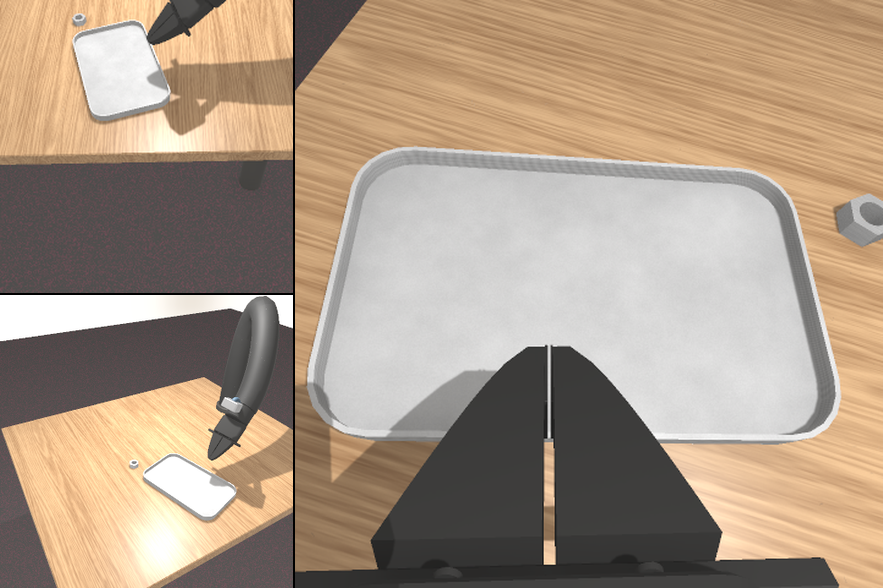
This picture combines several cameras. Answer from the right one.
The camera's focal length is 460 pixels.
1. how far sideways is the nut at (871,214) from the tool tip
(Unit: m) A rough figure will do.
For the fingers to line up with the nut at (871,214), the hand should shift 0.19m to the right.
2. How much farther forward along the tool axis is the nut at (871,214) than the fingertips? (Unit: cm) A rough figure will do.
Projected onto the approach axis, the distance from the fingertips to the nut at (871,214) comes to 14cm.
